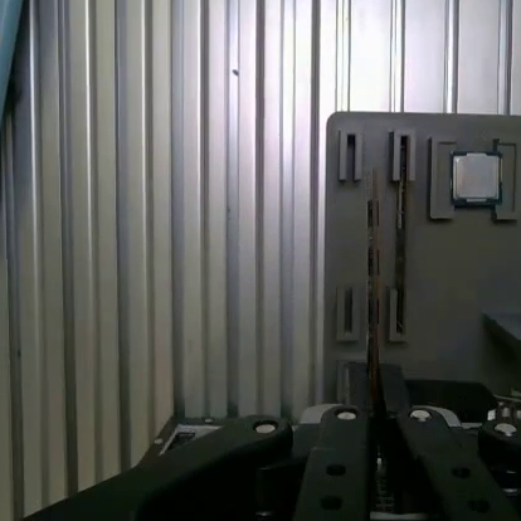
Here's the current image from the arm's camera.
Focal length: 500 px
How far should the jaws open to grab the small square processor chip?
=> about 3.3 cm
From this vantage point, how far off is the grey holder?
=> about 35.9 cm
What's the distance between the small square processor chip at [477, 178] and the grey holder at [462, 282]?
=> about 7.6 cm
